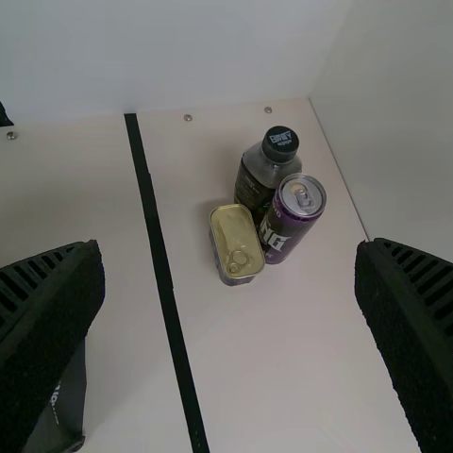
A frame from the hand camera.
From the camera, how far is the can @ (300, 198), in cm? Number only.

40.1

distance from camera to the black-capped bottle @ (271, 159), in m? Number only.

0.420

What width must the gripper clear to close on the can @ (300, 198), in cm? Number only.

5.0

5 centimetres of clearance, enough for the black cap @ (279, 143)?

Yes.

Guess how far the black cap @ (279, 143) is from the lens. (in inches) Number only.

16.1

